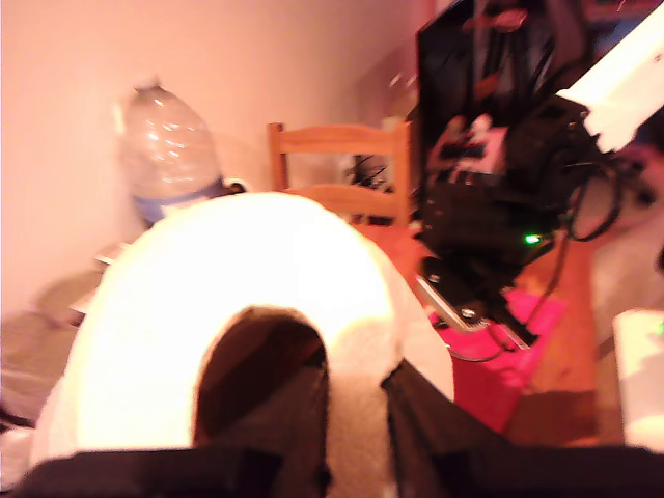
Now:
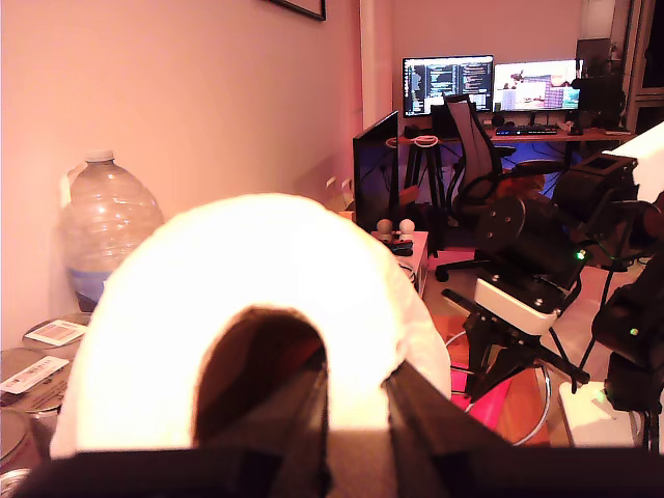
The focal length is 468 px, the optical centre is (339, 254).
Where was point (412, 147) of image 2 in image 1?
[493, 30]
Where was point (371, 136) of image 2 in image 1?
[442, 23]
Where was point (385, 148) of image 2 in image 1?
[459, 35]
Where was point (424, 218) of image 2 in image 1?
[502, 114]
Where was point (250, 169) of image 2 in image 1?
[306, 75]
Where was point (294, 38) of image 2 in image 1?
out of view
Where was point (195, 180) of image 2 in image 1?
[248, 93]
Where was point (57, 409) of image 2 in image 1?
hidden
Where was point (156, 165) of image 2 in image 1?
[206, 82]
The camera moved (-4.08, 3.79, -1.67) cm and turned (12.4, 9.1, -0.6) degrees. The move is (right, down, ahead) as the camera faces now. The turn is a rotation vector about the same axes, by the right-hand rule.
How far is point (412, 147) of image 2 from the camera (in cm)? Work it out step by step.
In image 1: (493, 30)
Lens distortion: small
Without the rotation = (493, 30) rotated by (-12.4, -9.1, 0.6) degrees = (407, 151)
Parallax in x = 407 − 412 = -5 px, too small to triangulate
Depth by eye ≈ 331.5 cm
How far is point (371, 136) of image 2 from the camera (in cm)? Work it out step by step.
In image 1: (442, 23)
Lens distortion: small
Without the rotation = (442, 23) rotated by (-12.4, -9.1, 0.6) degrees = (363, 143)
Parallax in x = 363 − 371 = -8 px, too small to triangulate
Depth by eye ≈ 205.8 cm
